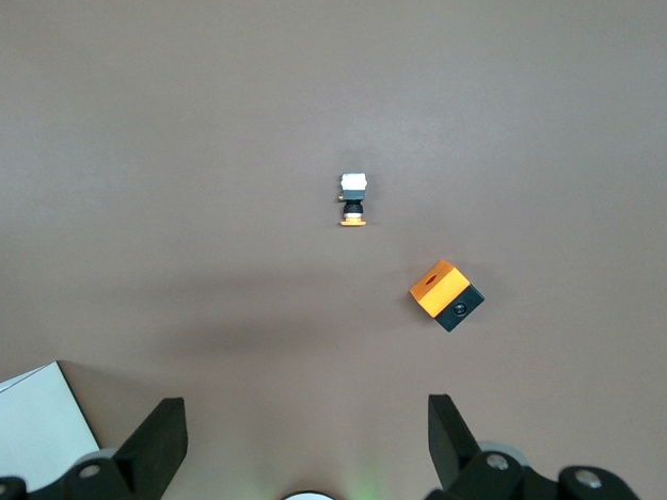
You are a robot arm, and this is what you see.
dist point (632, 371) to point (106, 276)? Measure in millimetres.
Somewhere around 866 millimetres.

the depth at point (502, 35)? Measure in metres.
It's 0.597 metres away.

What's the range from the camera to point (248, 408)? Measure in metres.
0.683 metres from the camera.

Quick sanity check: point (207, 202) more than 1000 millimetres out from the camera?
No.

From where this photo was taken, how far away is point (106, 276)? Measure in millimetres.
The camera is 653 millimetres from point (106, 276).

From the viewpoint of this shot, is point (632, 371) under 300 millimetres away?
No.

